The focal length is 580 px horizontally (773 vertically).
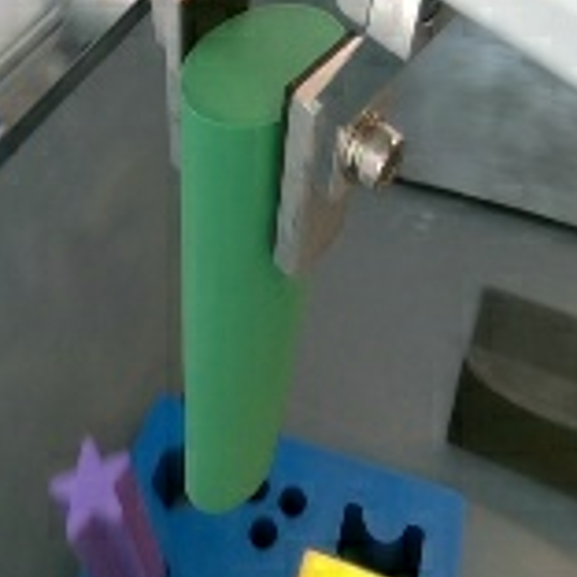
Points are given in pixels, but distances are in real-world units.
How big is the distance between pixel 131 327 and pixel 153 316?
0.078 feet

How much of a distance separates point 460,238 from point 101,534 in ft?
1.422

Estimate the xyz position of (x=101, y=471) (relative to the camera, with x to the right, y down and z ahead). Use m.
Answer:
(-0.098, 0.073, 0.294)

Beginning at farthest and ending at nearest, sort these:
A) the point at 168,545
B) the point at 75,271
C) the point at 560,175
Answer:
the point at 560,175 → the point at 75,271 → the point at 168,545

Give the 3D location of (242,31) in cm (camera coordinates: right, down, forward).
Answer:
(-1.1, -4.6, 13.8)

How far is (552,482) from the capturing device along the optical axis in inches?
17.84

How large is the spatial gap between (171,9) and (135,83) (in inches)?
16.74

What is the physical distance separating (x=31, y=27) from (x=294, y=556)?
897 mm

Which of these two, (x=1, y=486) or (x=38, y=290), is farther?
(x=38, y=290)

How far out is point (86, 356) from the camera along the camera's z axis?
0.447 m

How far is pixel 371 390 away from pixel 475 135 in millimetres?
250

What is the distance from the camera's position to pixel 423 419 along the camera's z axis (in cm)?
48.9

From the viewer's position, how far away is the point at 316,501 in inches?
15.57

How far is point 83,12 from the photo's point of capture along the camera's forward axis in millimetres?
1028

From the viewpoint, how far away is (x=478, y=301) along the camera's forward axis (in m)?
0.519

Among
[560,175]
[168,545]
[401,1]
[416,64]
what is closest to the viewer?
[401,1]

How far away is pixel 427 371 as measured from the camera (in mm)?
516

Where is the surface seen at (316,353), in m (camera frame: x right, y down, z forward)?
(0.024, 0.044, 0.531)

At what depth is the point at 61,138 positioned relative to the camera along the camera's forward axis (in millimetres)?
466

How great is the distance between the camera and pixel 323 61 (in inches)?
5.22

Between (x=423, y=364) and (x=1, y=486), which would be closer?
(x=1, y=486)

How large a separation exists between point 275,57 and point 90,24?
992 millimetres

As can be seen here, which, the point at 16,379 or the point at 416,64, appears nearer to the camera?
the point at 16,379
